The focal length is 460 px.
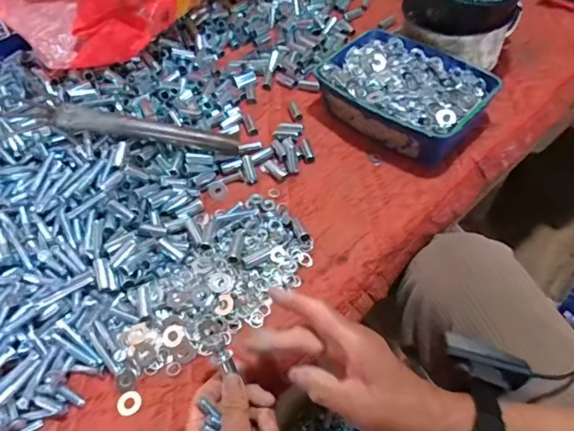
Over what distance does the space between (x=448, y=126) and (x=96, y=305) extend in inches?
16.78

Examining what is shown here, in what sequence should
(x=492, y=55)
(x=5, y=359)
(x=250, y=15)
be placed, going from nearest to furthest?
(x=5, y=359)
(x=492, y=55)
(x=250, y=15)

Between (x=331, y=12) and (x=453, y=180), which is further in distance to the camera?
(x=331, y=12)

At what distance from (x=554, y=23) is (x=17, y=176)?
799 millimetres

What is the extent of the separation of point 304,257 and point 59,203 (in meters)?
0.28

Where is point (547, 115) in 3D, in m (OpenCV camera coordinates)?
(0.361, -0.138, 0.637)

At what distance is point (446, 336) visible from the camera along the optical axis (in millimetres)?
395

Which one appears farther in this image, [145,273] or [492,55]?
[492,55]

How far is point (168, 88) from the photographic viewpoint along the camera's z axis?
25.58 inches

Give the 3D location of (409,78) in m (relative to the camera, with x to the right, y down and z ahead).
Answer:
(0.157, -0.176, 0.587)

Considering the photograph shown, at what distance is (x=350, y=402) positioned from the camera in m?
0.34

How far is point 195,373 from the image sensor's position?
438mm

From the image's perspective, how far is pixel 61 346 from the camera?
0.44 m

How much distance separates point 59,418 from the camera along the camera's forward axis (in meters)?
0.42

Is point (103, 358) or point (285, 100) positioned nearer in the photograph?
point (103, 358)

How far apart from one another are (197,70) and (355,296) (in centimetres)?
41.6

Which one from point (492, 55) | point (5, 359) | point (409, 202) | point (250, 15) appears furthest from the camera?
point (250, 15)

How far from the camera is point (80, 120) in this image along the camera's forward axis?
0.54 meters

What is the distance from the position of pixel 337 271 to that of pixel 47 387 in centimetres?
29.9

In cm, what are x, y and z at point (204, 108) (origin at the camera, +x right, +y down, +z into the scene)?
(-11.3, -14.7, 62.8)

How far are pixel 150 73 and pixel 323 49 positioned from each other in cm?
26.1

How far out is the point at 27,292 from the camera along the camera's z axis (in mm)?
468

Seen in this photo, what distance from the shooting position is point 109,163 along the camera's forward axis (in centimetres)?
54.3
